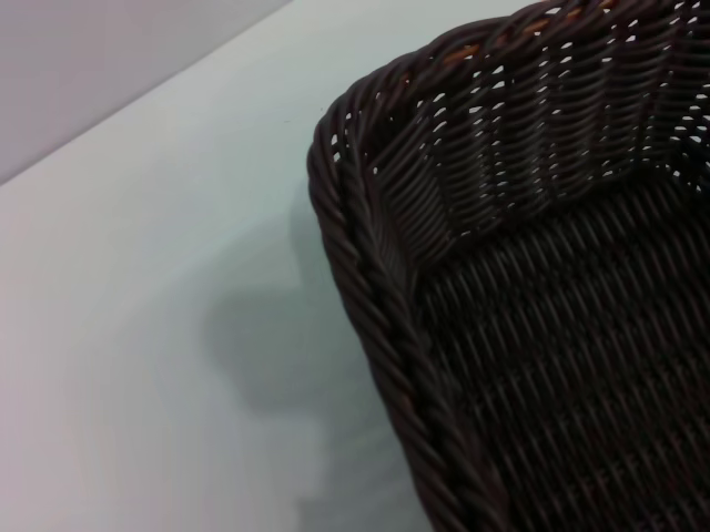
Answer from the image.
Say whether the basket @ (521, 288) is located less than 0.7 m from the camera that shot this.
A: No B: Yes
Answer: B
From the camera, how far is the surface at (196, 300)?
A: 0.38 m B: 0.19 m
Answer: A
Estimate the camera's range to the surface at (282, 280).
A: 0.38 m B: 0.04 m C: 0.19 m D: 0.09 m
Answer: A
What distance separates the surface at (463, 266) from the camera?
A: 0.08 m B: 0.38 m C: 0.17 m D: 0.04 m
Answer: B
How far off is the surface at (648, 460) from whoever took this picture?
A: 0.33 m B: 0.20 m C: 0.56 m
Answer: A
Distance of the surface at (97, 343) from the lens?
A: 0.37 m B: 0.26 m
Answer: A
